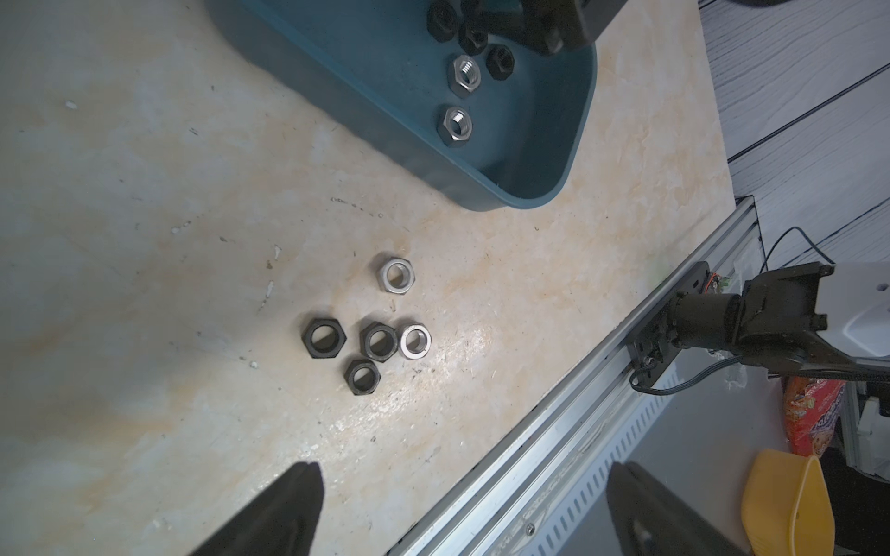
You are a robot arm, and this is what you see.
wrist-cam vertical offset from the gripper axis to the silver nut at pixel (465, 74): Up by 4.8 in
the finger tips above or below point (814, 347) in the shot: Below
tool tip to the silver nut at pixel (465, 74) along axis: 9.1 in
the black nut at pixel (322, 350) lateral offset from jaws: Left by 3.3 in
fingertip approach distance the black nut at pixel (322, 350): 3.8 in
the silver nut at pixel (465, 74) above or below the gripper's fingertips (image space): Above
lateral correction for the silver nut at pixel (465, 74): Right by 0.3 in
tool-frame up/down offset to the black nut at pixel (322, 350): Down by 1.2 in
